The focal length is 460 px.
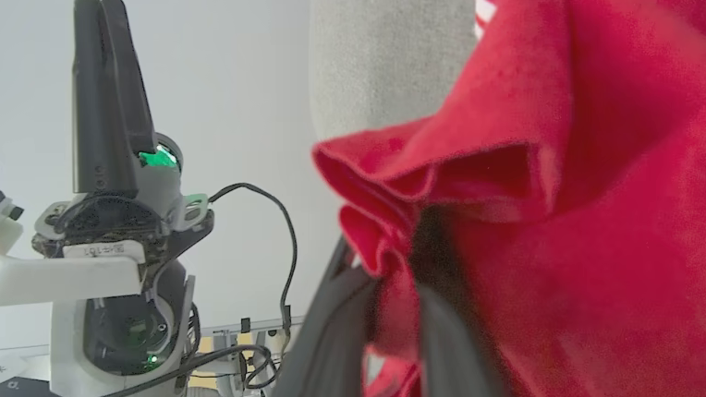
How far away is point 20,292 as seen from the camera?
19.2cm

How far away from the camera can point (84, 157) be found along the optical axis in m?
0.202

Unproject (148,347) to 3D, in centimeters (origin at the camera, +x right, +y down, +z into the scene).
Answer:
(-11.0, 8.0, 25.3)

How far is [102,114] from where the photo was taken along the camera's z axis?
0.196 metres

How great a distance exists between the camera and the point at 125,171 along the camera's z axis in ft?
0.674

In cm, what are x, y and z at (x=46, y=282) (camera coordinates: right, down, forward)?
(-12.6, 3.4, 19.3)

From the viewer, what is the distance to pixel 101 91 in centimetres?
19.4

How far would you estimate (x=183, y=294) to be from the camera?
0.267 meters

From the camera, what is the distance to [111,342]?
24.4 centimetres

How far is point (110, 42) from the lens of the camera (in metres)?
0.195

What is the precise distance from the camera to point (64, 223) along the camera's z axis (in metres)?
0.201

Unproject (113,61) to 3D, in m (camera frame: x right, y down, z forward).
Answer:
(-0.102, -0.059, 0.197)
